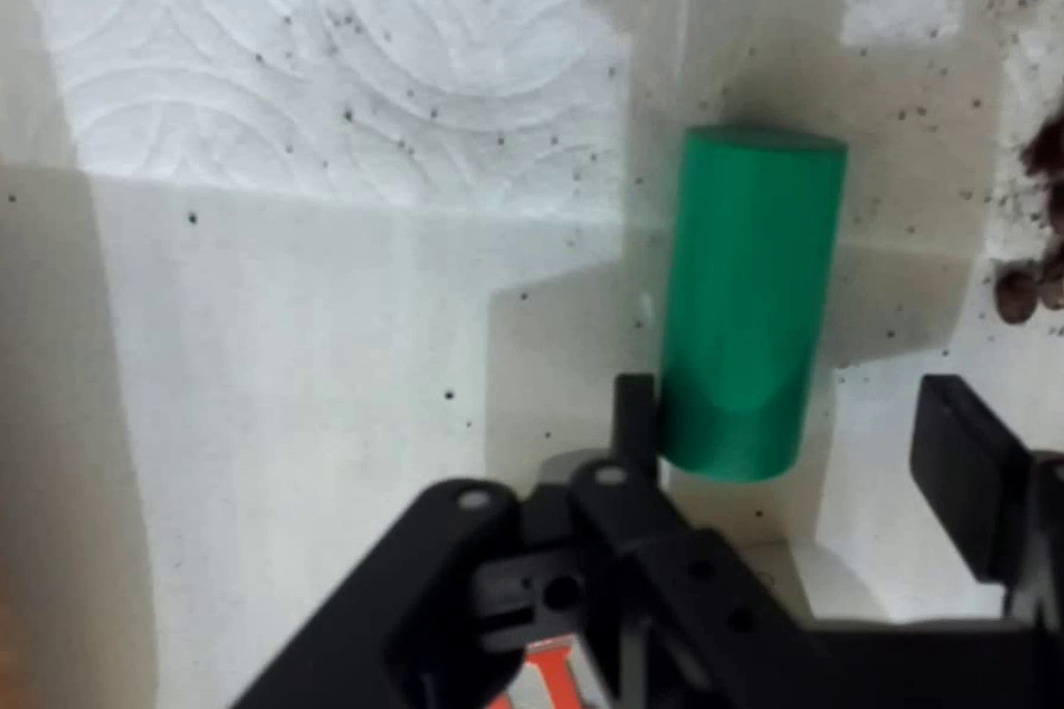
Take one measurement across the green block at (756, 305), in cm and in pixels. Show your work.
Real span ≈ 2.8 cm
Edges: (664, 293), (823, 315)
Span in the image = √((823 − 664)² + (315 − 293)²) = 161 px
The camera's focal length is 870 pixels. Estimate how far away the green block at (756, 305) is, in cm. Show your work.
Distance = focal length × real span ÷ span in the image = 870 × 2.8 ÷ 161 = 15.1 cm
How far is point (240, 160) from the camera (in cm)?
16.2
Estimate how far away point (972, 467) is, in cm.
13.8
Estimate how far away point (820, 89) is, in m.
0.160
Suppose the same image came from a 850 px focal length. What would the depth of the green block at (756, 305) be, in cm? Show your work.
Distance = focal length × real span ÷ span in the image = 850 × 2.8 ÷ 161 = 14.8 cm
